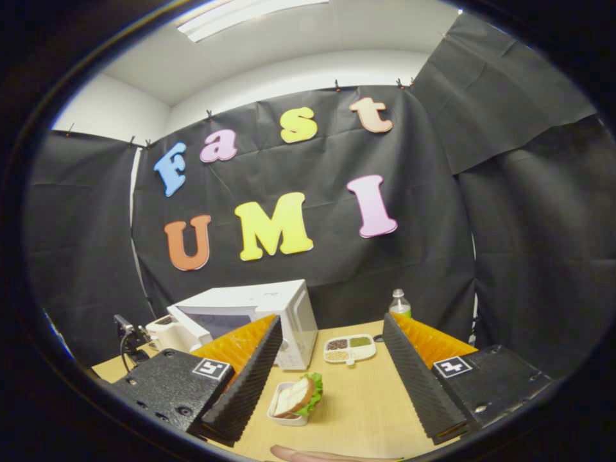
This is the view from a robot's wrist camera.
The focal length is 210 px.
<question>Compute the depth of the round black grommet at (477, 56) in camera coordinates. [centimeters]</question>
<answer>I don't see the round black grommet anywhere in the frame.</answer>
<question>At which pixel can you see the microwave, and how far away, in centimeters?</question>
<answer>(269, 308), 47.0cm</answer>
